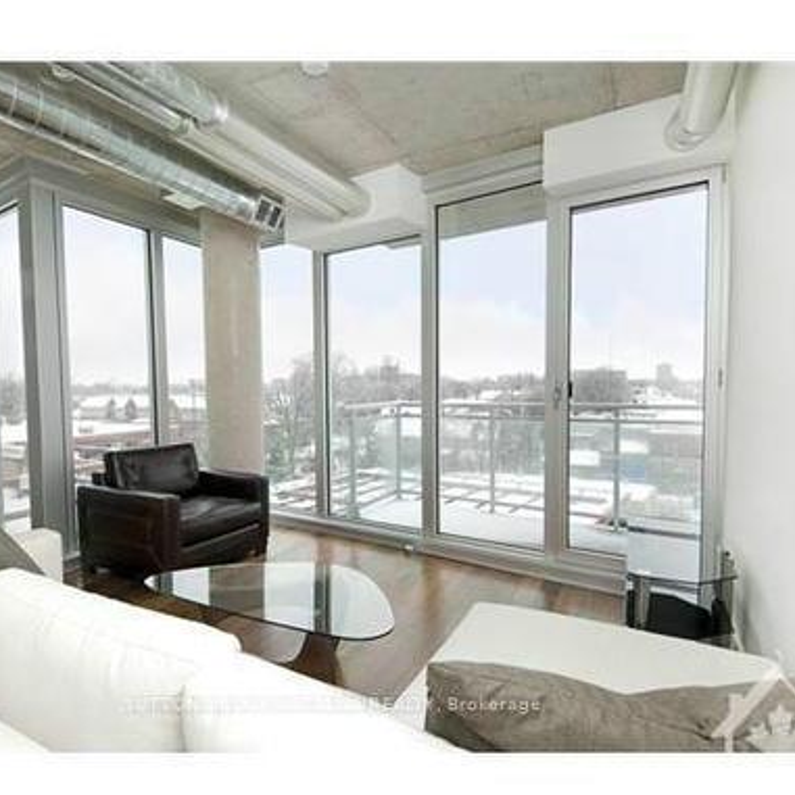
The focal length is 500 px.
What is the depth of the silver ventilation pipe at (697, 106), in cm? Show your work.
Endpoints: (716, 61), (685, 151)
Actual span ≈ 39.0 cm
Span in the image = √((716 - 685)² + (151 - 61)²) = 95 px
Depth = focal length × actual span / span in the image = 500 × 39.0 / 95 = 205.3 cm
